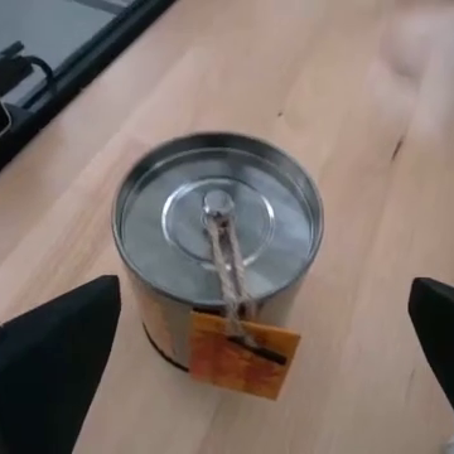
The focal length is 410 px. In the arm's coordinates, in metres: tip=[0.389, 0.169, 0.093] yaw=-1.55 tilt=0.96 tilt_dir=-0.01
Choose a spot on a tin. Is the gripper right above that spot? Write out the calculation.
Tin: at (218, 240)
Where the gripper would land: (263, 322)
Error right in the picture ≈ -0.014 m
Error up in the picture ≈ 0.024 m
Picture right, in the arm's axes = (cos(yaw), sin(yaw)) = (cos(-1.55), sin(-1.55)) = (0.021, -1.000)
Picture up, in the arm's axes = (-sin(yaw), cos(yaw)) = (1.000, 0.021)
Move = error right · picture right + error up · picture up = -0.014 · (0.021, -1.000) + 0.024 · (1.000, 0.021) = (0.024, 0.015) m
Goal = tip + move = (0.389, 0.169) + (0.024, 0.015) = (0.413, 0.184) m
Length of the move = √(0.024² + 0.015²) = 0.028 m
Lined up (within 0.02 m)? 0.028 ≥ 0.02, so no
